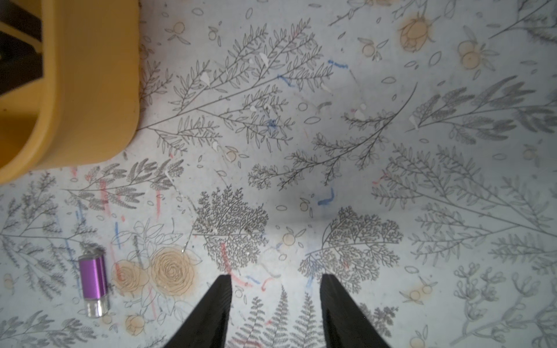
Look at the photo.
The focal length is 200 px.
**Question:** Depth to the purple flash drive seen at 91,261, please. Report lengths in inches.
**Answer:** 6.2

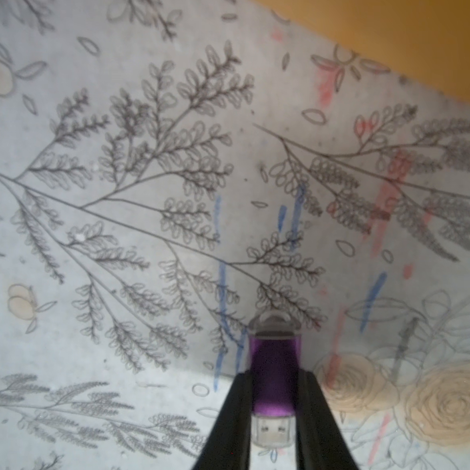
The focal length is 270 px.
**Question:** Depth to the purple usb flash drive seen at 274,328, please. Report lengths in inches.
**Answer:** 3.7

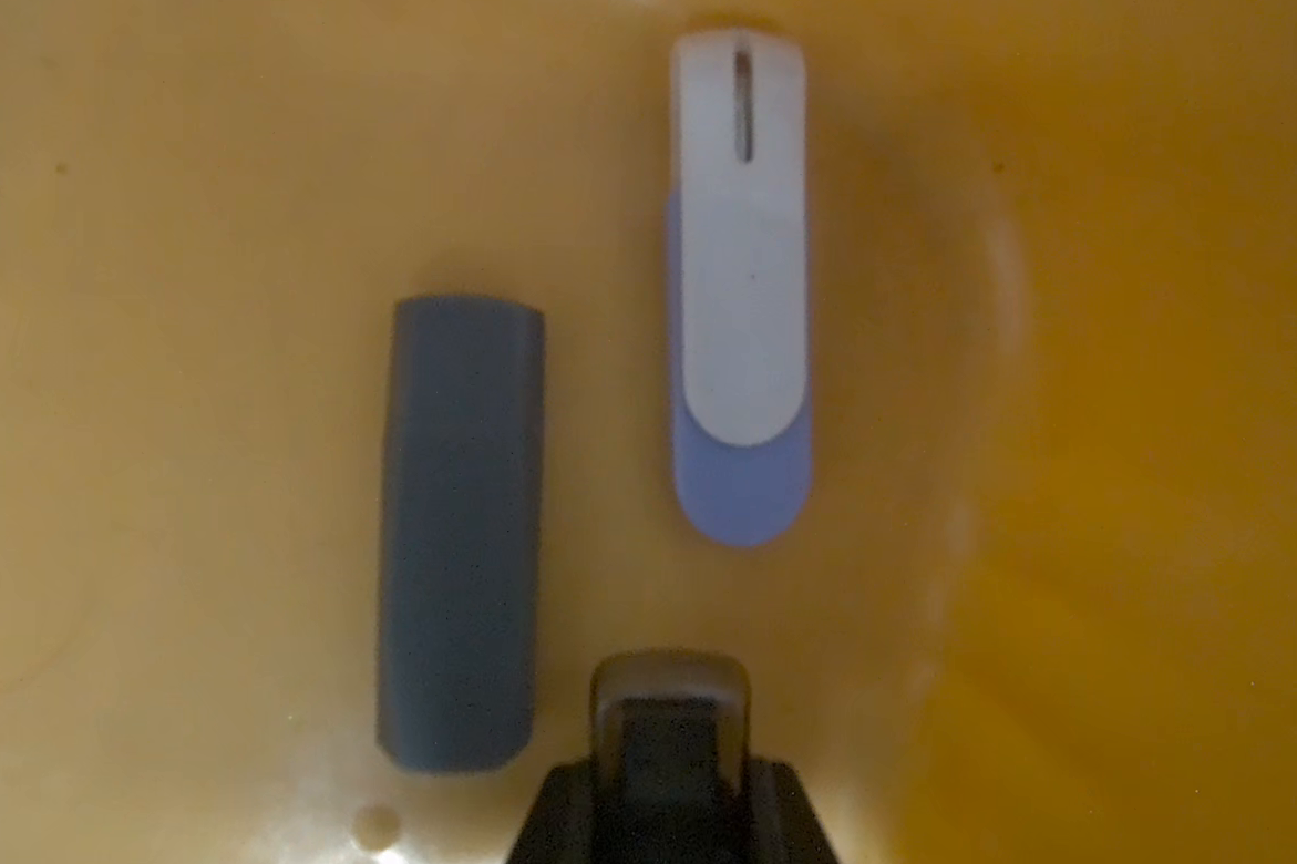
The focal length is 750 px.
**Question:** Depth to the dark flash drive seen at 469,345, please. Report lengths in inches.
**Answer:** 3.6

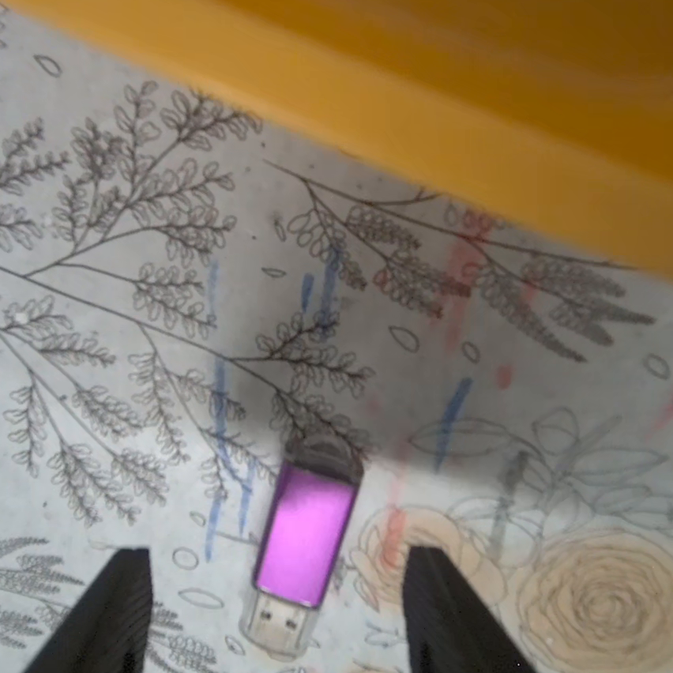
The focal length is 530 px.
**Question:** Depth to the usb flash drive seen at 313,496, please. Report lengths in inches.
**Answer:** 4.4

